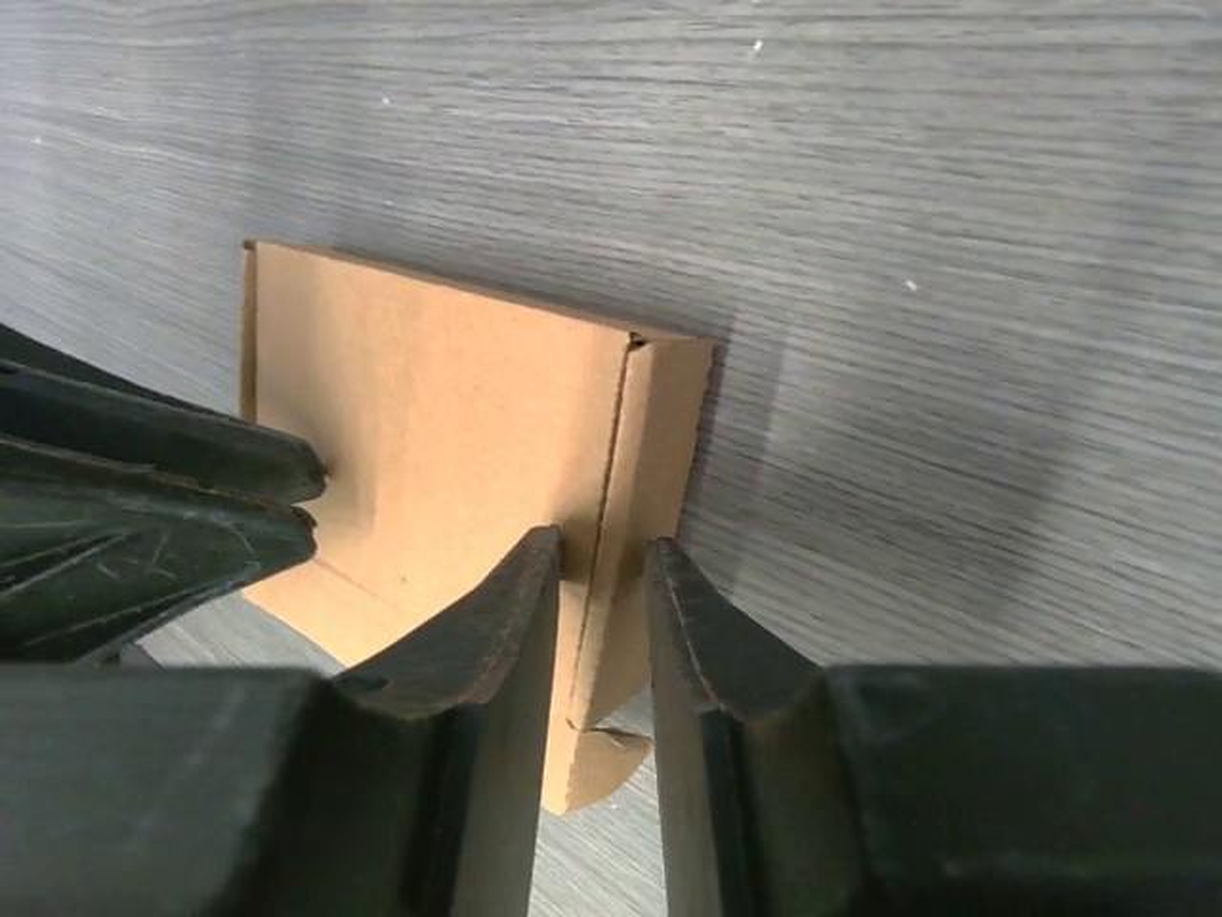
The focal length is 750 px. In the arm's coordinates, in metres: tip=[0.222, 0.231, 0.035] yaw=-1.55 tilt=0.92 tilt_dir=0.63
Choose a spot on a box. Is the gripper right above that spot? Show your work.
Box: pixel (468, 415)
Spot straight below the gripper: (600, 547)
Gap right in the image ≈ -0.030 m
Gap up in the image ≈ 0.025 m
Image right, in the arm's axes = (cos(yaw), sin(yaw)) = (cos(-1.55), sin(-1.55)) = (0.021, -1.000)
Image up, in the arm's axes = (-sin(yaw), cos(yaw)) = (1.000, 0.021)
Move = gap right × image right + gap up × image up = -0.030 × (0.021, -1.000) + 0.025 × (1.000, 0.021) = (0.024, 0.031) m
New position = tip + move = (0.222, 0.231) + (0.024, 0.031) = (0.246, 0.262) m
Length of the move = √(0.024² + 0.031²) = 0.039 m
Lined up (within 0.02 m)? 0.039 ≥ 0.02, so no
